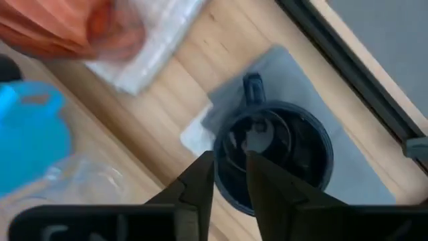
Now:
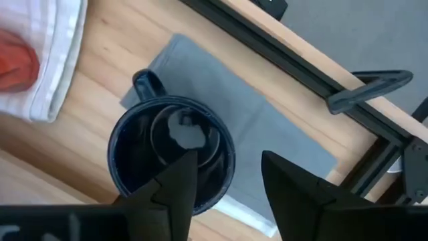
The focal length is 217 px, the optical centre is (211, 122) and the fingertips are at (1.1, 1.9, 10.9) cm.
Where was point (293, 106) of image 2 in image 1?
[365, 139]
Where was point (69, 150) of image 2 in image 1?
[142, 126]
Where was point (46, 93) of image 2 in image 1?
[142, 68]
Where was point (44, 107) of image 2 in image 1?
[136, 81]
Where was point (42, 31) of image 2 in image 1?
[159, 12]
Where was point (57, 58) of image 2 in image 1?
[163, 39]
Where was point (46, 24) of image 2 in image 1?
[165, 8]
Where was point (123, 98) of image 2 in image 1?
[209, 91]
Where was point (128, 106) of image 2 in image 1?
[216, 102]
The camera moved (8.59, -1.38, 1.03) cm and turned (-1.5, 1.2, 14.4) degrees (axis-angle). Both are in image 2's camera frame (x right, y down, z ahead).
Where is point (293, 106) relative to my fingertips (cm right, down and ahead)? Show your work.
Match in image 1: (365, 139)
Lens distortion: small
With the camera's turn undone = (365, 139) rotated by (1.5, -1.2, -14.4) degrees = (357, 95)
Shift in x = 357 - 293 = 64 px
Pixels from centre = 357 - 211 = 146 px
Depth = (focal length · move right - pixels from centre · move ahead) / shift = (217 · 8.59 - 146 · 1.03) / 64 = (1864.03 - 150.38) / 64 = 1713.65 / 64 = 26.8 cm
Right of the camera = (x - centre x) · depth / focal length = (293 - 211) · 26.8 / 217 = 10.1 cm
Down from the camera = (y - centre y) · depth / focal length = (106 - 122) · 26.8 / 217 = -2.0 cm
Offset = (right, down, depth) - fingertips = (10.1, -2.0, 26.8) - (1.1, 1.9, 10.9) = (9.0, -3.9, 15.9) cm
Between the fingers? no
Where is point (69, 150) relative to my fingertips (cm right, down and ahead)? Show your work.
Match in image 1: (142, 126)
Lens distortion: small
With the camera's turn undone = (142, 126) rotated by (1.5, -1.2, -14.4) degrees = (140, 138)
Shift in x = 140 - 69 = 71 px
Pixels from centre = 140 - 211 = -71 px
Depth = (focal length · move right - pixels from centre · move ahead) / shift = (217 · 8.59 - (-71) · 1.03) / 71 = (1864.03 - (-73.13)) / 71 = 1937.16 / 71 = 27.3 cm
Right of the camera ≈ -18.2 cm
Down from the camera ≈ 3.5 cm
Offset = (right, down, depth) - fingertips = (-18.2, 3.5, 27.3) - (1.1, 1.9, 10.9) = (-19.3, 1.6, 16.4) cm
Between the fingers? no
